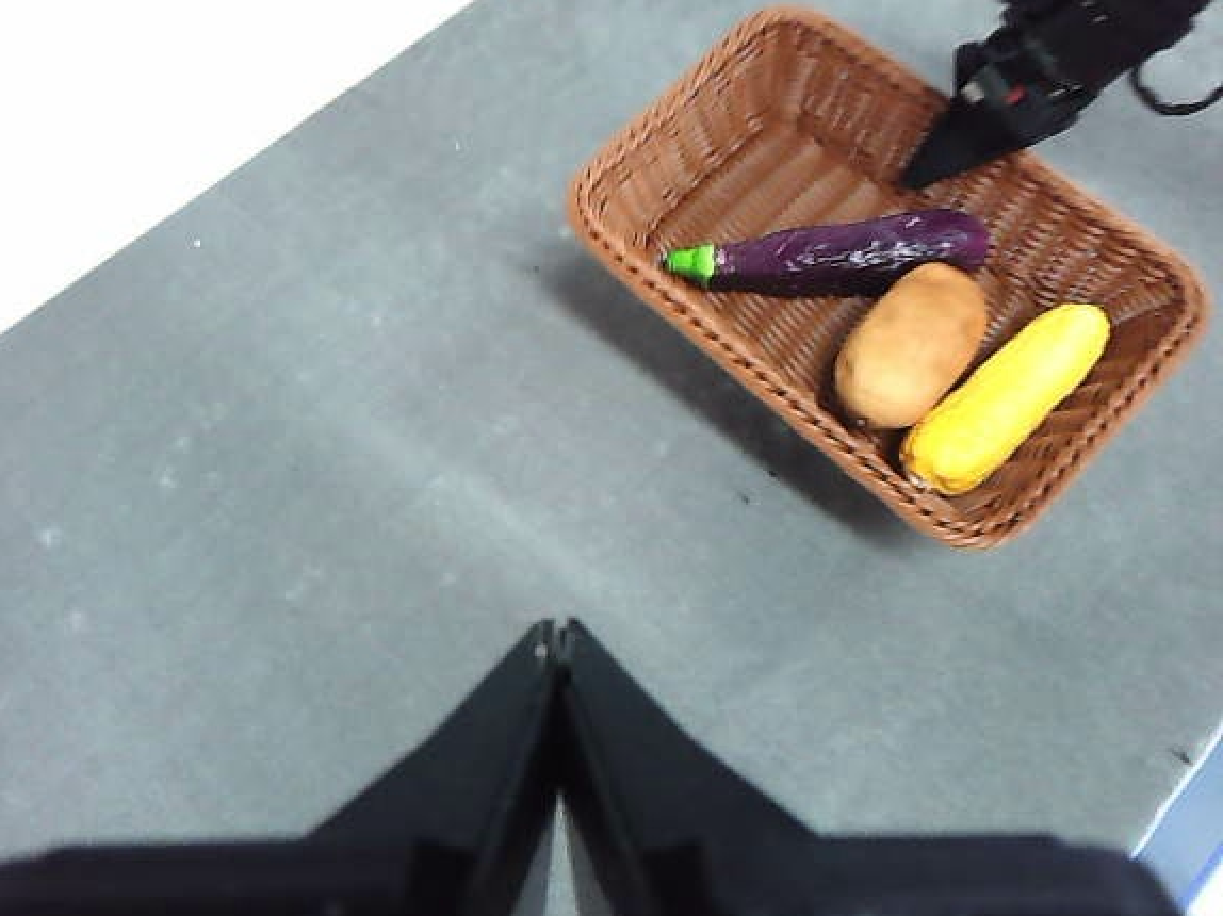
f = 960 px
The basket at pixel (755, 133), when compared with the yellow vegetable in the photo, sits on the left.
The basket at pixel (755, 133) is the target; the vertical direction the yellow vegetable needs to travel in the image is up.
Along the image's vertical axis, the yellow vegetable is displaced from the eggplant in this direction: down.
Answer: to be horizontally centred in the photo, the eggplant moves left.
